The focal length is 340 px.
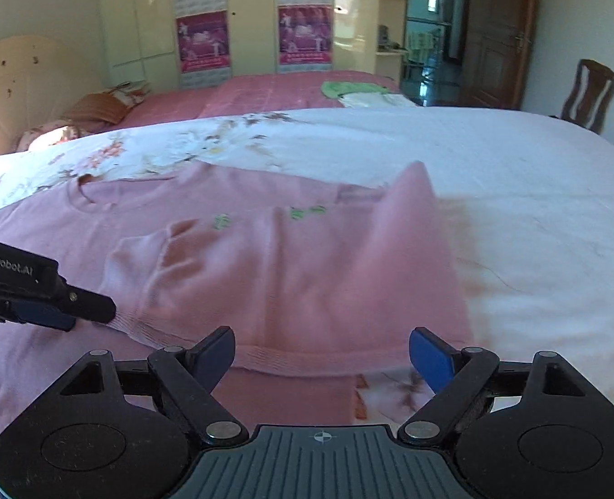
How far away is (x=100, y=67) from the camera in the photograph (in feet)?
6.389

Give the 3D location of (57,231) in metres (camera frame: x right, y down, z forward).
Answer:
(-0.286, -0.021, 0.311)

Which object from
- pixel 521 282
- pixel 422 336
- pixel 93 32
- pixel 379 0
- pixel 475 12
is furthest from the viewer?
pixel 475 12

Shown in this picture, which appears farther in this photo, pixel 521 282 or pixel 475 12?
pixel 475 12

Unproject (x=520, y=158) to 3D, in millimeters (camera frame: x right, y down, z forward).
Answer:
(297, -129, 394)

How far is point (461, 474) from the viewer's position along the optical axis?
0.043m

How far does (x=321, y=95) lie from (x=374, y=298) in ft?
4.625

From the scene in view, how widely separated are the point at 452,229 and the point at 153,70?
8.851ft

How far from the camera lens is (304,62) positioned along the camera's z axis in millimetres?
2291

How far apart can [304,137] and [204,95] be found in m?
1.625

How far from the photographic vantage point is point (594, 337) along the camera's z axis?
185 mm

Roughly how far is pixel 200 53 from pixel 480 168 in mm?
2475

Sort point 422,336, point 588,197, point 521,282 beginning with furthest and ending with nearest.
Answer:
point 588,197 > point 521,282 > point 422,336

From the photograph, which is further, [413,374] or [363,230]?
[363,230]

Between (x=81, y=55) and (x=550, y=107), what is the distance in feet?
11.359

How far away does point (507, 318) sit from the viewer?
0.694 ft

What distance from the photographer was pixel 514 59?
212.3 cm

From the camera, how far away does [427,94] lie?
11.403ft

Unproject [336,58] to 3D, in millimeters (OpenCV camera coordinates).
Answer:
(213, -1455, 2292)

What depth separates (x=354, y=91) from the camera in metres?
1.427

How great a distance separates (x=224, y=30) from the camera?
6.787 ft

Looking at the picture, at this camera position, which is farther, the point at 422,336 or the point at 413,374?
the point at 413,374

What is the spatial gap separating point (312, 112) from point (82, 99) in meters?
1.809
